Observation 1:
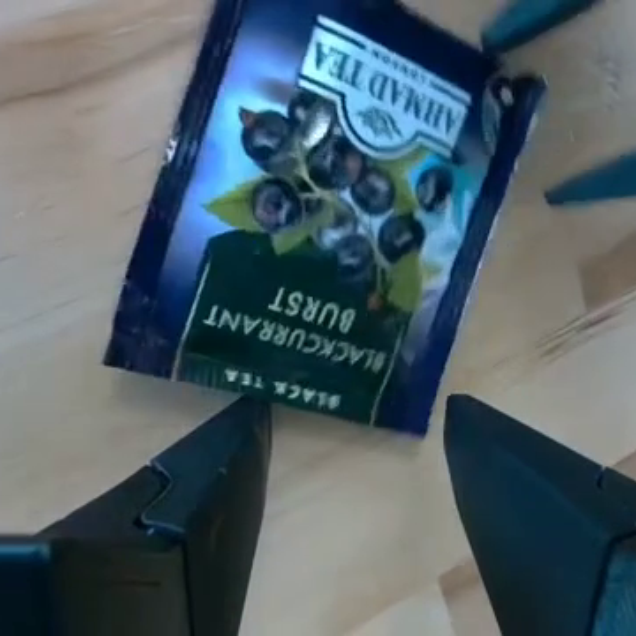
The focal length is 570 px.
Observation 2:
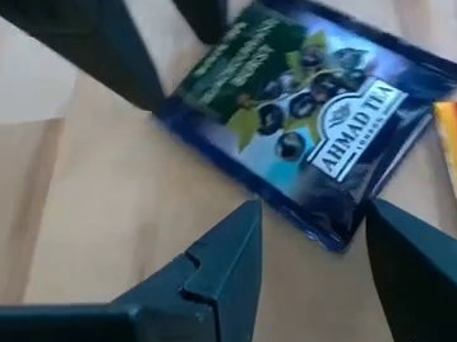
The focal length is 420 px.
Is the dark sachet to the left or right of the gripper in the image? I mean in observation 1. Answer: left
